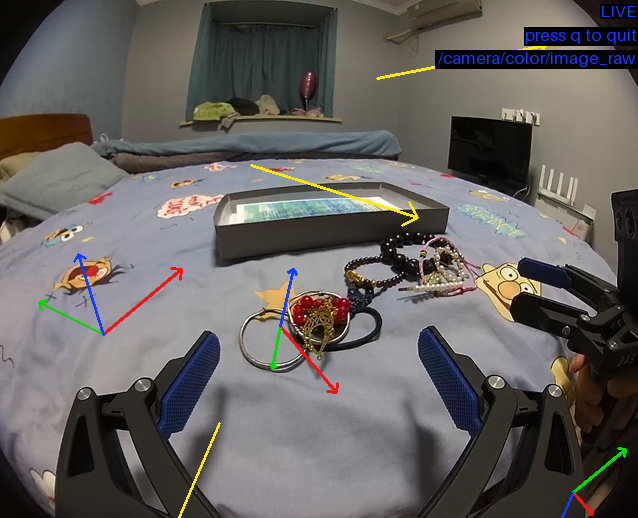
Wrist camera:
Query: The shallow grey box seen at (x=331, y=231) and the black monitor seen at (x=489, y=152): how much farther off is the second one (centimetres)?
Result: roughly 97.4cm
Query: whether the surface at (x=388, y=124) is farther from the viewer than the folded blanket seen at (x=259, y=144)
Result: yes
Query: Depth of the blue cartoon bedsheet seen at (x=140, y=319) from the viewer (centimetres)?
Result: roughly 15.0cm
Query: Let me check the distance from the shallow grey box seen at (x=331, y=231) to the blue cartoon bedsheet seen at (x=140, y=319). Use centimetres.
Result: roughly 20.0cm
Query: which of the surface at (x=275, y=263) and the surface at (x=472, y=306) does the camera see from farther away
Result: the surface at (x=275, y=263)
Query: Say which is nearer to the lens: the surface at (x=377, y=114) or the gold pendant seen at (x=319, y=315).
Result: the gold pendant seen at (x=319, y=315)
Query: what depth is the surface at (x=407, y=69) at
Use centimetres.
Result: roughly 193.4cm
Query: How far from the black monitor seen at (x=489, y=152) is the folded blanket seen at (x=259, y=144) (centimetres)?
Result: roughly 145.4cm
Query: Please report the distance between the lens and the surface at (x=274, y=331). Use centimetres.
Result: roughly 16.5cm
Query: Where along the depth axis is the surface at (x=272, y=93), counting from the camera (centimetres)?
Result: roughly 240.8cm
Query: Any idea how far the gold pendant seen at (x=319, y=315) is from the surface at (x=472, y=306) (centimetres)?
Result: roughly 13.3cm
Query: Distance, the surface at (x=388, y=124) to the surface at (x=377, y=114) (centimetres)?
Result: roughly 18.0cm
